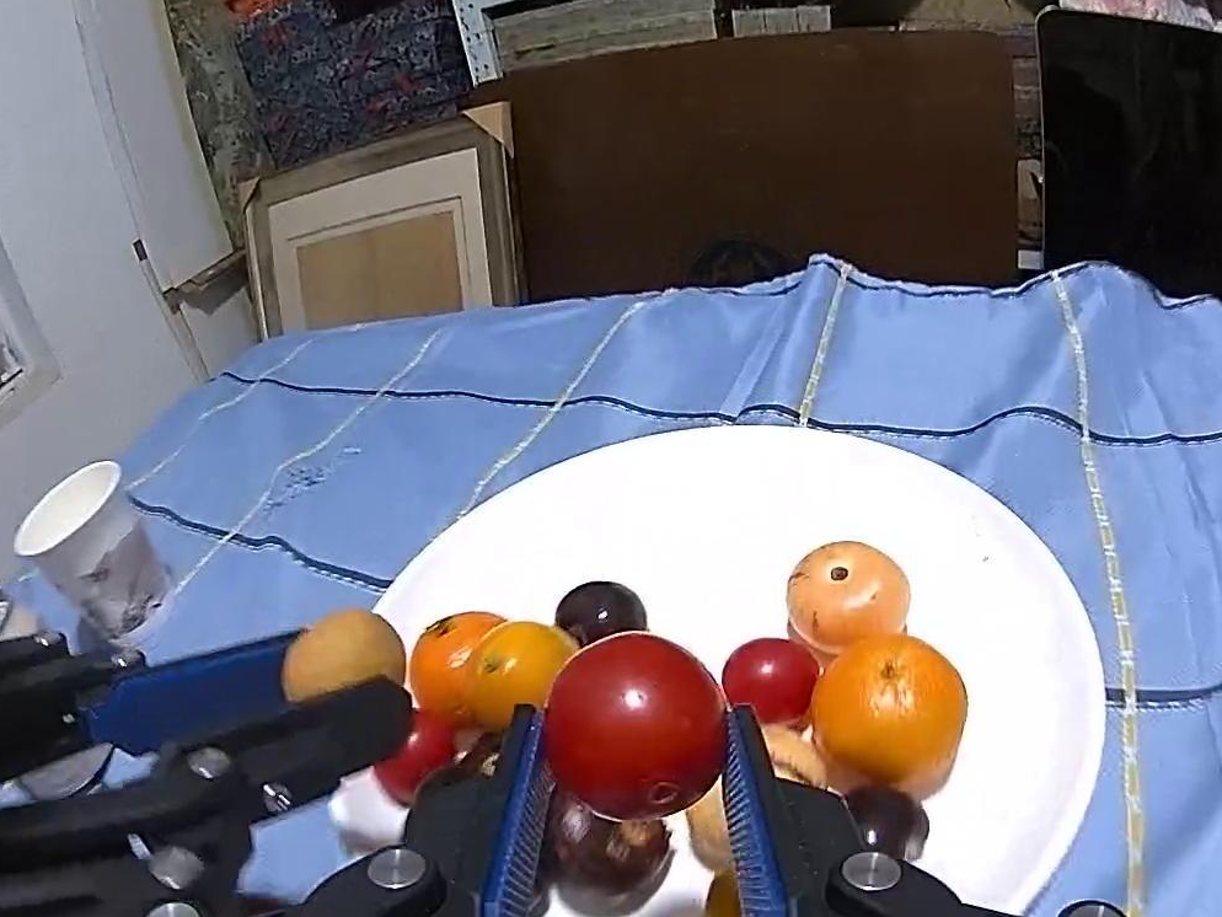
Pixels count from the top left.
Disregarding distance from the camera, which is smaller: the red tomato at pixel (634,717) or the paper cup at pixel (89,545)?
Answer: The red tomato
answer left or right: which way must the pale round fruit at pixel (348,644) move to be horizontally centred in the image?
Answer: Right
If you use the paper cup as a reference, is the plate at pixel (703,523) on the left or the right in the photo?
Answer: Right
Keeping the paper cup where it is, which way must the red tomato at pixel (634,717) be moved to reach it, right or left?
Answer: Left
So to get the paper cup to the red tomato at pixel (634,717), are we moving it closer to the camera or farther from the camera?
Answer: Closer
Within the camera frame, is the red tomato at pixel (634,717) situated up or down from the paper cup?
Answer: Down
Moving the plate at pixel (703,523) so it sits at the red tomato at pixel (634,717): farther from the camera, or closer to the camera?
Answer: Closer
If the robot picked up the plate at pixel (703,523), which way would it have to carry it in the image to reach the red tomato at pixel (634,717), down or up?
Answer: Down
